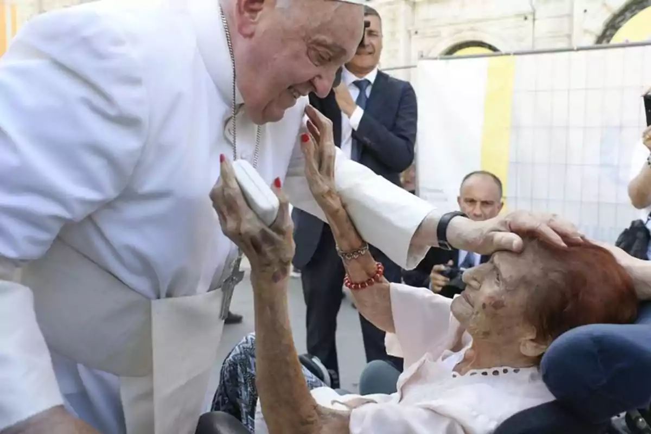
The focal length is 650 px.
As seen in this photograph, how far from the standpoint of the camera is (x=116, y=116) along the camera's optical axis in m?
1.00

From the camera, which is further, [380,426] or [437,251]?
[437,251]

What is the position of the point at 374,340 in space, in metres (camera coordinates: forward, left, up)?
(2.94, -0.22, -0.56)

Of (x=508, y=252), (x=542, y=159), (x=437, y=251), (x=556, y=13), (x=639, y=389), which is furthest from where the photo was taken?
(x=556, y=13)

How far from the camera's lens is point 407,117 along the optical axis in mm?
3018

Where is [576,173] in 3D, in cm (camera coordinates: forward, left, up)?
(418, -161, 28)

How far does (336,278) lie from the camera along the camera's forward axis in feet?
9.73

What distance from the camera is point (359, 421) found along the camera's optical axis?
1.27 metres

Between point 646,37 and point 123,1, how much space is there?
6.67m

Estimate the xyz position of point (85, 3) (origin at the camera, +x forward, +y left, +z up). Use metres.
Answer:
(1.09, 0.40, 0.36)

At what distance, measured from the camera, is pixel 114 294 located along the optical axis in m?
1.13

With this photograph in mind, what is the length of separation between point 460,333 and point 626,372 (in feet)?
2.22

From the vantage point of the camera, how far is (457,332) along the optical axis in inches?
67.3

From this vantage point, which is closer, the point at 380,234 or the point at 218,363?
the point at 380,234

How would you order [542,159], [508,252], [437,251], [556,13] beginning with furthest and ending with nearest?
[556,13]
[542,159]
[437,251]
[508,252]

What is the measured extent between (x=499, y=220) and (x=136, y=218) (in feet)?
2.59

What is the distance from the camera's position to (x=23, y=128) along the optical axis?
938 millimetres

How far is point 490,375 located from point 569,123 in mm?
3222

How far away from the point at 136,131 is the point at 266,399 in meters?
0.55

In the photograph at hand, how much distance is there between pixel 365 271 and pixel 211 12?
2.84ft

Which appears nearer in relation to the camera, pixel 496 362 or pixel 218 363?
pixel 496 362

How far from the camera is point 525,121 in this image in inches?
169

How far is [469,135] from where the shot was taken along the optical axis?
14.6 ft
